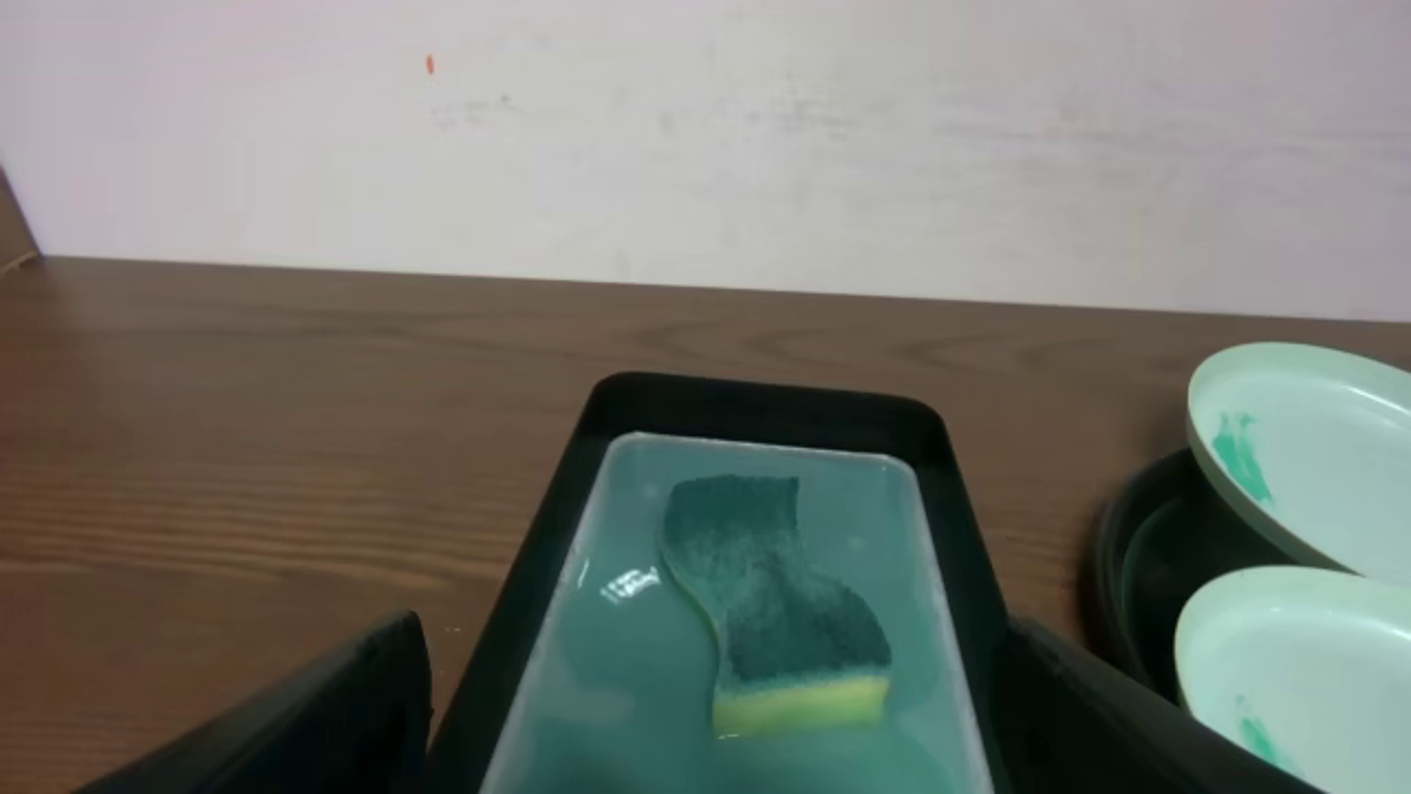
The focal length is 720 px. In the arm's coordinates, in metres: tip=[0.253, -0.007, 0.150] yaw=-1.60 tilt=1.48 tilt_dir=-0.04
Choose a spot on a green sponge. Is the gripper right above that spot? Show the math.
Green sponge: pixel (801, 640)
Spot straight below the gripper: below the image
Offset right in the image ~ 0.049 m
Offset up in the image ~ 0.135 m
Image right, in the arm's axes = (cos(yaw), sin(yaw)) = (cos(-1.60), sin(-1.60)) = (-0.029, -1.000)
Image up, in the arm's axes = (-sin(yaw), cos(yaw)) = (1.000, -0.029)
Move = offset right * image right + offset up * image up = 0.049 * (-0.029, -1.000) + 0.135 * (1.000, -0.029) = (0.134, -0.053) m
Goal = tip + move = (0.253, -0.007) + (0.134, -0.053) = (0.387, -0.060) m
Distance to move = sqrt(0.134**2 + (-0.053)**2) = 0.144 m
Lined up (within 0.02 m)? 0.144 >= 0.02, so no
